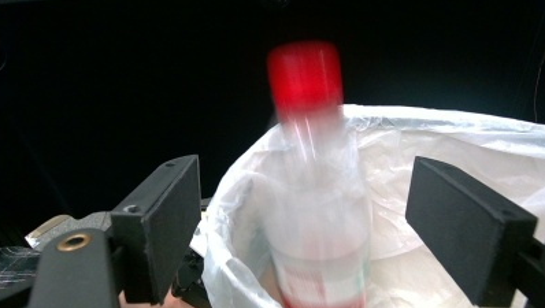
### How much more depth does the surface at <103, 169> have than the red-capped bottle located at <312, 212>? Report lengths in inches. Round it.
36 inches.

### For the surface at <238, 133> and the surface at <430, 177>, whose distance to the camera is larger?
The surface at <238, 133>.

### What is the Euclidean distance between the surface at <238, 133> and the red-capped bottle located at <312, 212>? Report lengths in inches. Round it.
35 inches.

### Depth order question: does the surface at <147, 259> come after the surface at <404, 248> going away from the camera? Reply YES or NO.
NO.

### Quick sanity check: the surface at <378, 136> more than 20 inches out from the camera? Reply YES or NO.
NO.

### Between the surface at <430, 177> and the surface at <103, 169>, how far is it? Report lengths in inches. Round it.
49 inches.

